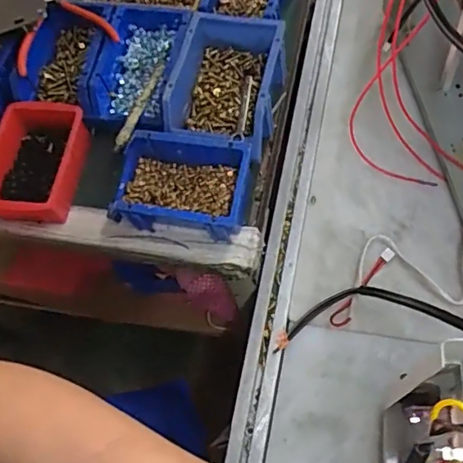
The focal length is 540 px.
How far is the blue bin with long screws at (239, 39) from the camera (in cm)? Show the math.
Endpoints: (246, 18), (247, 136)
Physical size ≈ 14.7 cm
Apparent size = √((247 - 246)² + (136 - 18)²) = 118 px
Depth = focal length · physical size / apparent size = 540 · 14.7 / 118 = 67.3 cm
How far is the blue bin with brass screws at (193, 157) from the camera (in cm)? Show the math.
Endpoints: (117, 188), (250, 187)
Physical size ≈ 15.7 cm
Apparent size = √((250 - 117)² + (188 - 187)²) = 133 px
Depth = focal length · physical size / apparent size = 540 · 15.7 / 133 = 63.7 cm
